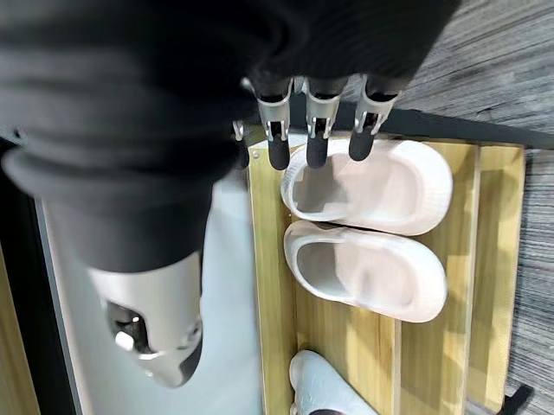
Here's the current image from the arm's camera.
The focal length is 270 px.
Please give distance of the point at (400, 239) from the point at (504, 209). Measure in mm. 367mm
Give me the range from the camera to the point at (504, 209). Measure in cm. 47.6cm
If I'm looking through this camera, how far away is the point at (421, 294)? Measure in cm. 24.1cm
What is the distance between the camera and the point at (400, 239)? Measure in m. 0.259m
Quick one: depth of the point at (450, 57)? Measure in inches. 23.3in
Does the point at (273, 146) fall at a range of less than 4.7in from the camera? No
